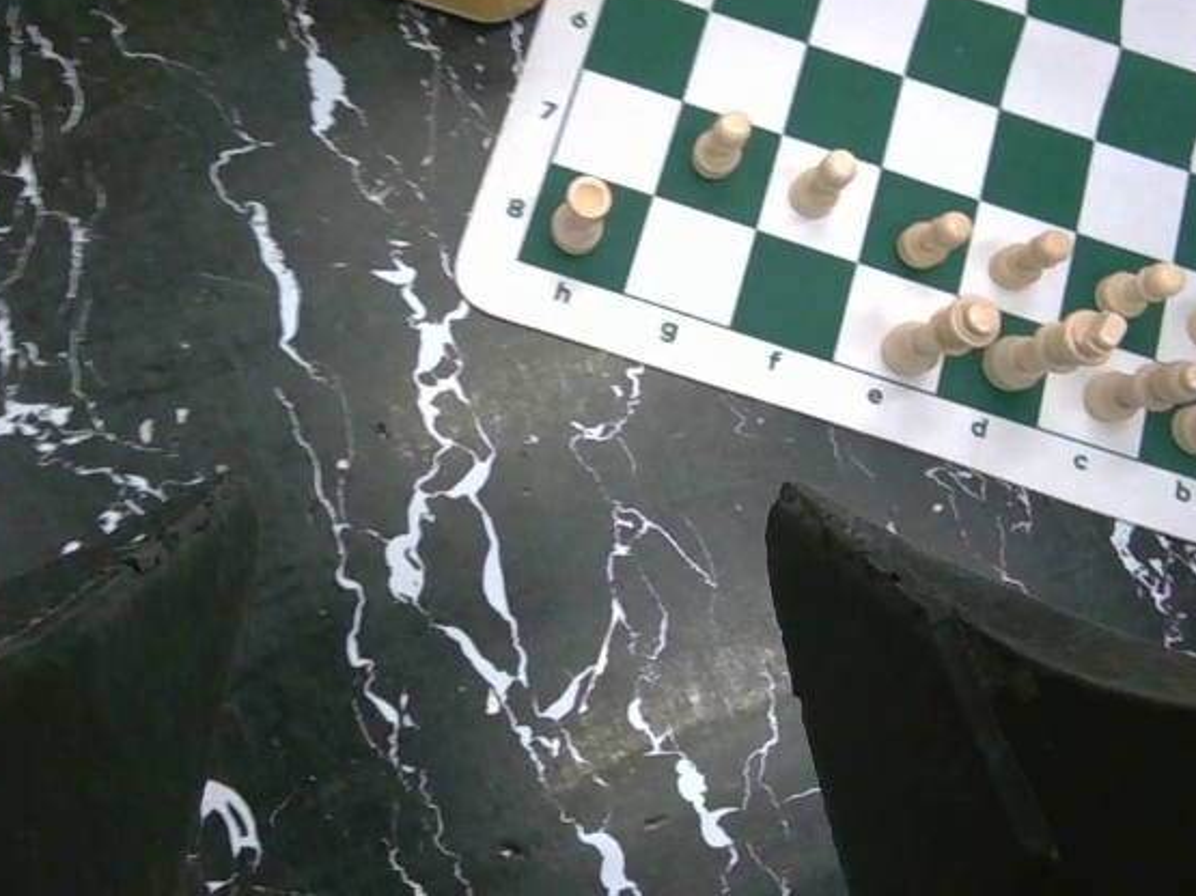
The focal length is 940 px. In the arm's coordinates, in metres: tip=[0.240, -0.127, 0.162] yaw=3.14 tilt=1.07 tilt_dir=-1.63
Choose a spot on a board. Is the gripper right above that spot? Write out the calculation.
Board: at (1115, 54)
Going straight down, the gripper lands at: (473, 534)
Offset right in the picture ≈ 0.234 m
Offset up in the picture ≈ 0.173 m
Picture right, in the arm's axes = (cos(yaw), sin(yaw)) = (cos(3.14), sin(3.14)) = (-1.000, 0.002)
Picture up, in the arm's axes = (-sin(yaw), cos(yaw)) = (-0.002, -1.000)
Move = offset right * picture right + offset up * picture up = 0.234 * (-1.000, 0.002) + 0.173 * (-0.002, -1.000) = (-0.234, -0.173) m
New position = tip + move = (0.240, -0.127) + (-0.234, -0.173) = (0.006, -0.300) m
Length of the move = sqrt((-0.234)^2 + (-0.173)^2) = 0.291 m
Lined up (within 0.02 m)? 0.291 >= 0.02, so no
